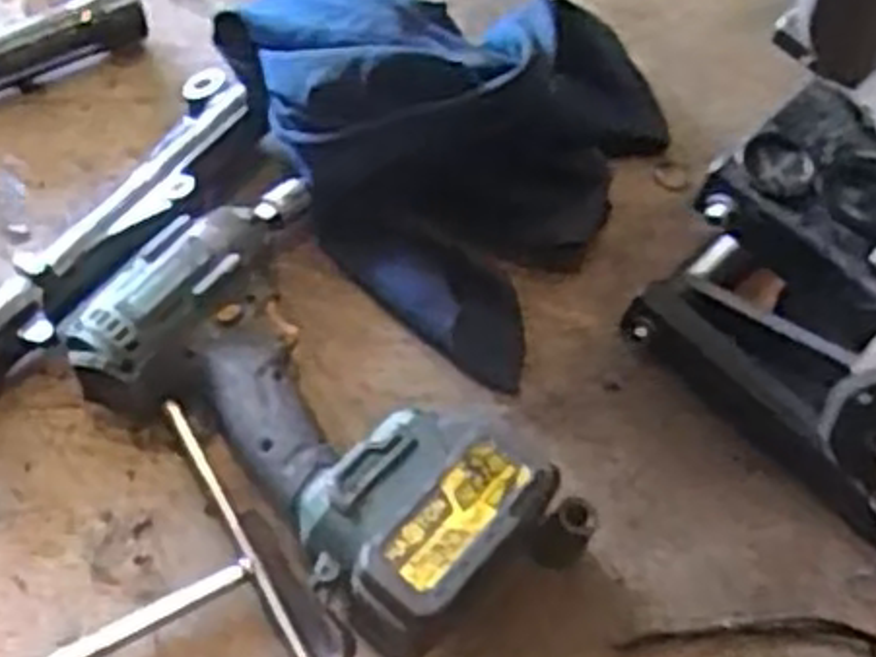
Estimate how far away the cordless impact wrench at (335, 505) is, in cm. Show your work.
Edge pixels: (142, 253), (453, 605)
True size across the view: about 24.0 cm
Size in the image = sqrt((453 - 142)^2 + (605 - 253)^2) = 470 px
Focal length: about 1230 px
Depth = focal length * true size / size in the image = 1230 * 24.0 / 470 = 62.8 cm
